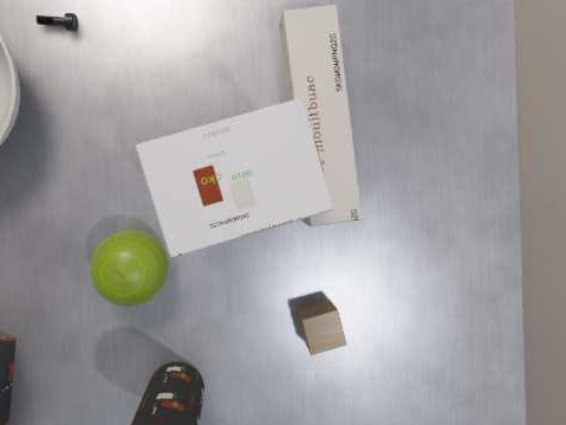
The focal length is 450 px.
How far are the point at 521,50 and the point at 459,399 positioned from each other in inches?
18.20

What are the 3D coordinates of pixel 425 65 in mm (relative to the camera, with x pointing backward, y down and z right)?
(-435, -142, 138)

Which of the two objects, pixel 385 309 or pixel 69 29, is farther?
pixel 385 309

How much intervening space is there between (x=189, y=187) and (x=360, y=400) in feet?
1.047

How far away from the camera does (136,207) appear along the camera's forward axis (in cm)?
41.4

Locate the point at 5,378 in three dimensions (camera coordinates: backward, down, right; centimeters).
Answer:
(-39.6, 15.0, -25.2)

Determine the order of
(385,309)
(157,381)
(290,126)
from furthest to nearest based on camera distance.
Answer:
(385,309), (157,381), (290,126)

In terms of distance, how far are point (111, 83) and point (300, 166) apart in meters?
0.249

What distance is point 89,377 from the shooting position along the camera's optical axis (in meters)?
0.420

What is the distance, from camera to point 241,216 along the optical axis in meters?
0.243

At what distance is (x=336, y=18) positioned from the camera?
385mm

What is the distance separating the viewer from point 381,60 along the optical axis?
0.430 m

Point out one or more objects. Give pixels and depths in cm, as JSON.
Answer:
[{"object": "cube", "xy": [321, 327], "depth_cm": 40.5}, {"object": "bolt", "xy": [64, 20], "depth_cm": 38.2}, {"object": "box", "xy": [324, 102], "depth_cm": 38.9}]

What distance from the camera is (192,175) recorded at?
9.41 inches

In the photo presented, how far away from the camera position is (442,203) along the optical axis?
446 millimetres

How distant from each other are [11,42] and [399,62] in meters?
0.360

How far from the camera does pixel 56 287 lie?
41.1cm

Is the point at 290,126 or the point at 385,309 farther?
the point at 385,309
